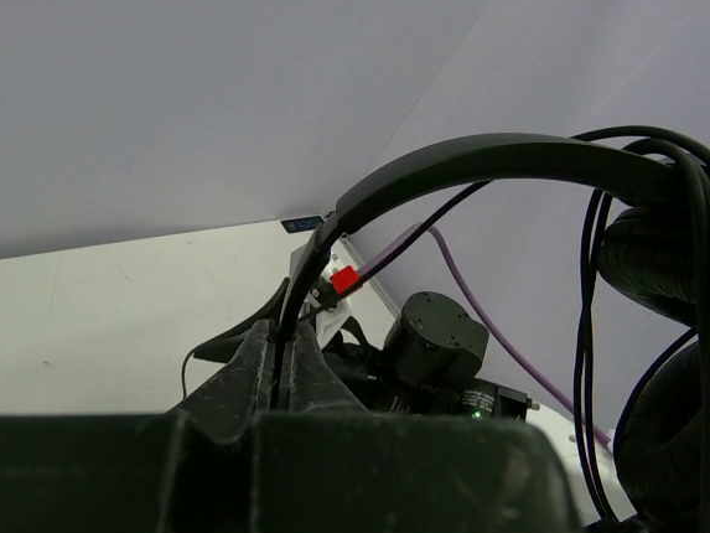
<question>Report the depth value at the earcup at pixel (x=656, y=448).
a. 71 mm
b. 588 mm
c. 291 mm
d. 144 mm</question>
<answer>d</answer>
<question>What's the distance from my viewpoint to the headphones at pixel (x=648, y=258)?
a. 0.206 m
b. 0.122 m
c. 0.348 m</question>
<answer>b</answer>
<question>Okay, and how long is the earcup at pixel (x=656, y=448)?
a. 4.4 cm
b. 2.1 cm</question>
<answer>a</answer>
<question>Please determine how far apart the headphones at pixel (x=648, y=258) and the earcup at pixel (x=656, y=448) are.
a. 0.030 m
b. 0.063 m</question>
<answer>b</answer>
